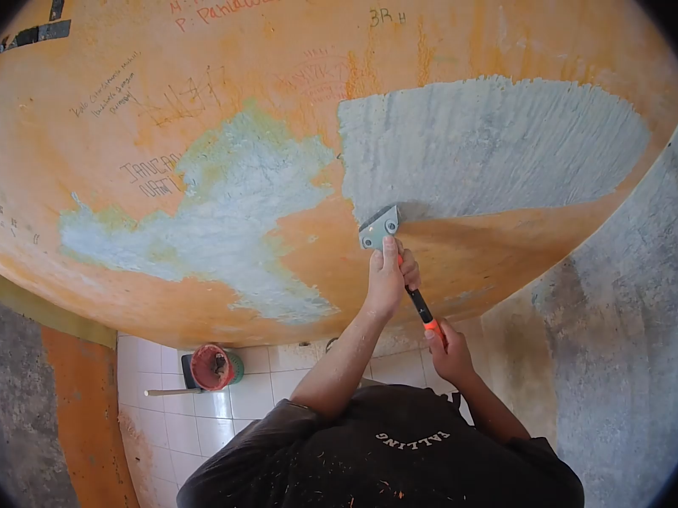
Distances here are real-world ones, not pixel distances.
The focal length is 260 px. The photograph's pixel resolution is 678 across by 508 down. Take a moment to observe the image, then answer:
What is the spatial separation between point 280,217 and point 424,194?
0.218 m

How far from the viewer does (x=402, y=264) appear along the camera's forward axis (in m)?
0.404

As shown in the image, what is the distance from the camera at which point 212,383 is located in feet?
4.316

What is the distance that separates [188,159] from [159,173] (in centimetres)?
5.0

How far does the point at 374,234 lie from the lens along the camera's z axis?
0.414 m

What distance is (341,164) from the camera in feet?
0.983

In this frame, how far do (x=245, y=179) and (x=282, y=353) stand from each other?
4.613ft

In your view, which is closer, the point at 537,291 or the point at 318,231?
the point at 318,231

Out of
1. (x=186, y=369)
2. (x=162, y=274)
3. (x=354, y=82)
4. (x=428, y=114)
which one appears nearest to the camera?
(x=354, y=82)

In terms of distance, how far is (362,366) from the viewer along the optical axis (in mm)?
399

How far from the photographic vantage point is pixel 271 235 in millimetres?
417

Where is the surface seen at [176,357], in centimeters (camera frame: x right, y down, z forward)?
(-116.3, 73.8, 150.3)

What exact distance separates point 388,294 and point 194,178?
1.035 ft

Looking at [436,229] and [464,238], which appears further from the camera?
[464,238]

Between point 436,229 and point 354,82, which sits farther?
point 436,229

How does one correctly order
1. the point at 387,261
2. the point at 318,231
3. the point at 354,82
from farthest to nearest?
the point at 318,231
the point at 387,261
the point at 354,82

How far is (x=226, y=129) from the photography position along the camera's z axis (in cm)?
22.8

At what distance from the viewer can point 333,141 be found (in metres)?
0.267

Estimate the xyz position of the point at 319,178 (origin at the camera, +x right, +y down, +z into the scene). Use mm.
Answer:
(-24, -94, 318)

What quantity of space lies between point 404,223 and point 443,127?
20.5 centimetres

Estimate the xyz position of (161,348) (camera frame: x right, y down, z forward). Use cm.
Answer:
(-135.9, 72.1, 156.6)

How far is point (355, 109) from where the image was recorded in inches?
9.08

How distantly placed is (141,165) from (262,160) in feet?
0.511
